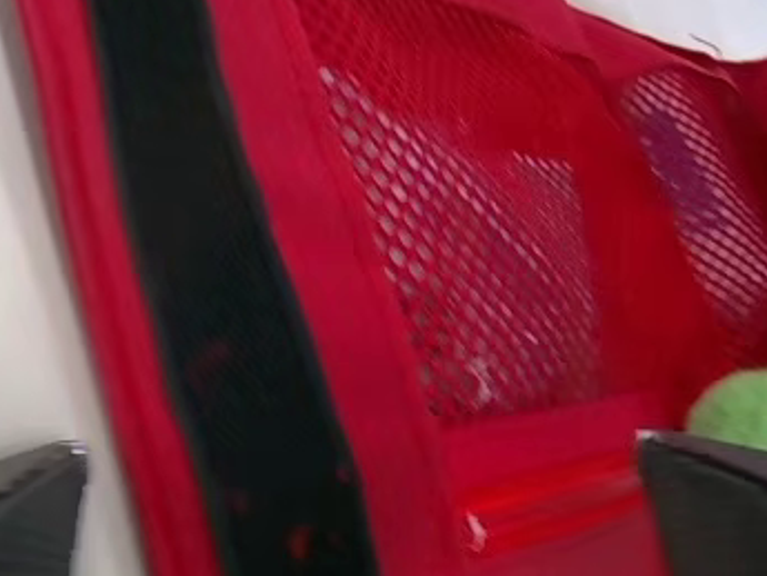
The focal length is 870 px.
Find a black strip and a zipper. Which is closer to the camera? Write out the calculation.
Black strip: at (274, 468), depth: about 11.0 cm
Zipper: at (507, 514), depth: about 13.5 cm
Comparison: 11.0 < 13.5
Closer: black strip
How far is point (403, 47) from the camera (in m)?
0.17
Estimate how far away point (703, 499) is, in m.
0.09
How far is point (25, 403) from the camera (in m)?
0.10
